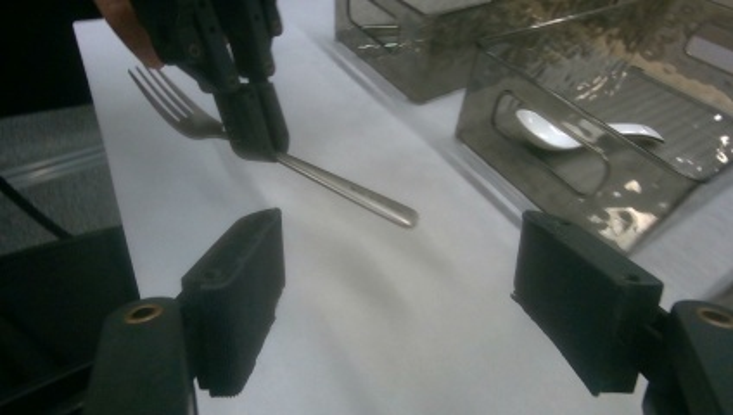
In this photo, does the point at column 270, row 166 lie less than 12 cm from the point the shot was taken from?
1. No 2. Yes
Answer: 1
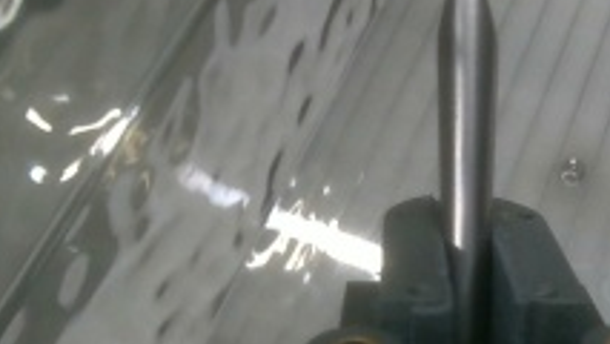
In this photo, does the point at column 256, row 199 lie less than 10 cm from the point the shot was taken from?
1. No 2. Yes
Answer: 1
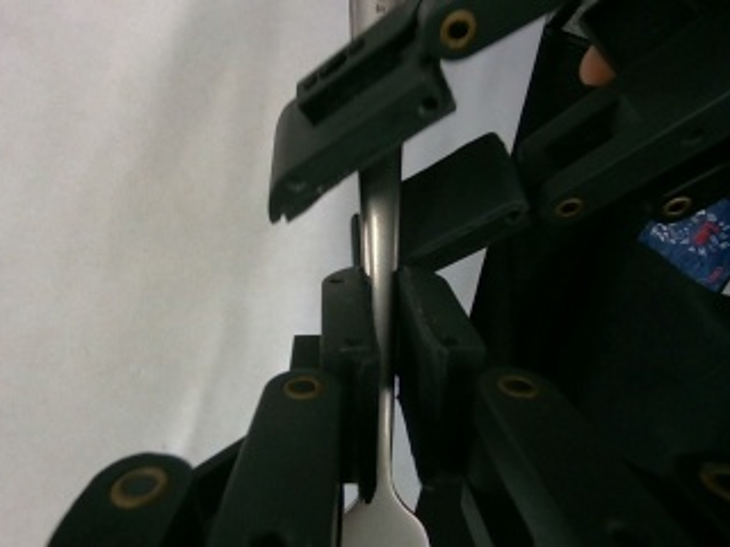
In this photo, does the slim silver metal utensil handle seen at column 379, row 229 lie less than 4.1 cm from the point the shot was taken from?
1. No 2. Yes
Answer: 1
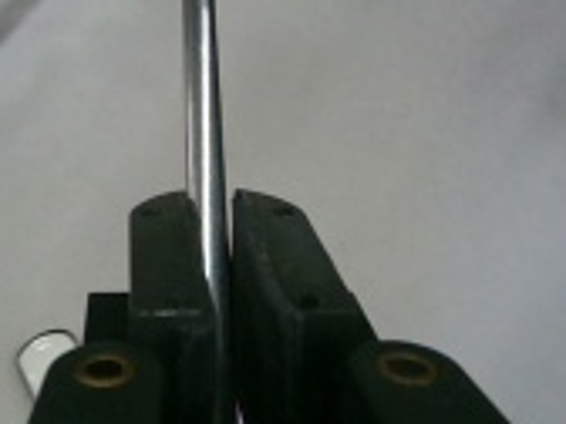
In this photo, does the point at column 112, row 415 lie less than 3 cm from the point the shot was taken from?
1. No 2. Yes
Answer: 1
